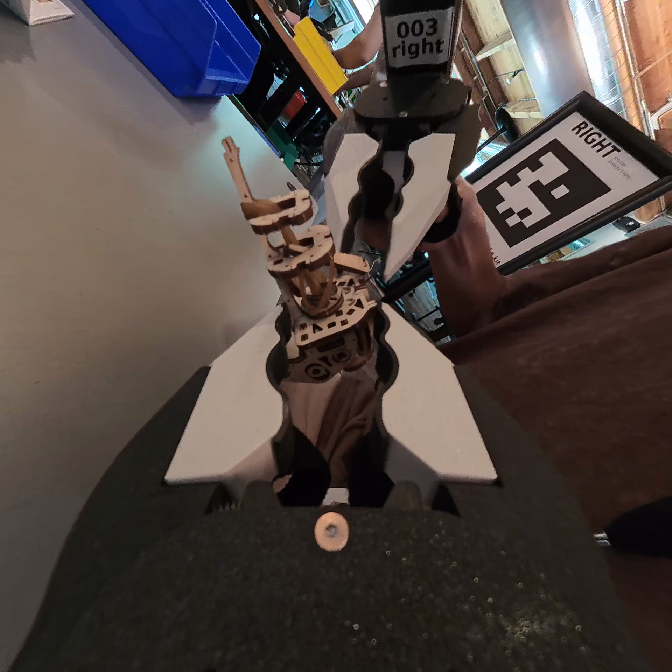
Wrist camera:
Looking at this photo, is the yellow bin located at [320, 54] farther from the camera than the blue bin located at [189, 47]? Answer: yes
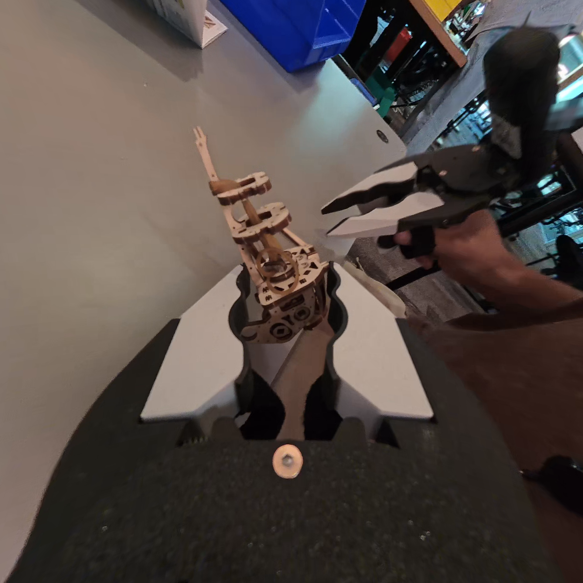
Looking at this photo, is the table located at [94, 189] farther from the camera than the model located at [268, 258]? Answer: yes
